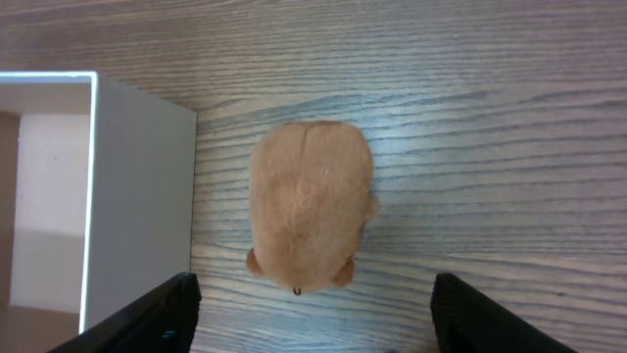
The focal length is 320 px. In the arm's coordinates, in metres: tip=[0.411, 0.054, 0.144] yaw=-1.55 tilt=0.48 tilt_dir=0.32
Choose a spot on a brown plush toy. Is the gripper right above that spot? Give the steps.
Brown plush toy: pixel (312, 202)
Spot straight below the gripper: (332, 244)
Offset right in the image ≈ -0.011 m
Offset up in the image ≈ 0.023 m
Image right, in the arm's axes = (cos(yaw), sin(yaw)) = (cos(-1.55), sin(-1.55)) = (0.021, -1.000)
Image up, in the arm's axes = (-sin(yaw), cos(yaw)) = (1.000, 0.021)
Move = offset right × image right + offset up × image up = -0.011 × (0.021, -1.000) + 0.023 × (1.000, 0.021) = (0.023, 0.011) m
Target = tip + move = (0.411, 0.054) + (0.023, 0.011) = (0.434, 0.065) m
Distance to move = √(0.023² + 0.011²) = 0.025 m
Lined up (within 0.02 m)? 0.025 ≥ 0.02, so no
